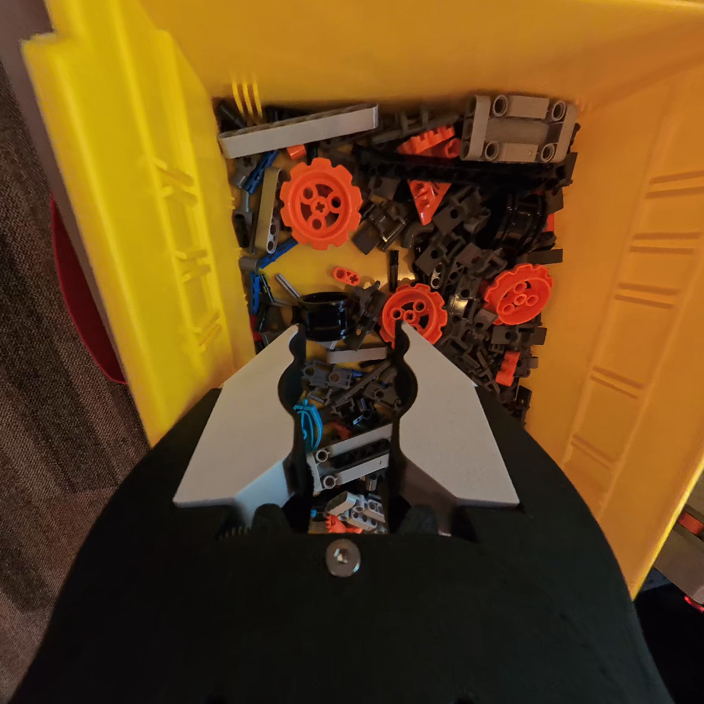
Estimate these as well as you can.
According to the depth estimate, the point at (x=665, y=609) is 34 cm from the camera.
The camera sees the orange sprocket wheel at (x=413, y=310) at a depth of 17 cm.
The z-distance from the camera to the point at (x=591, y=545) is 5 cm.
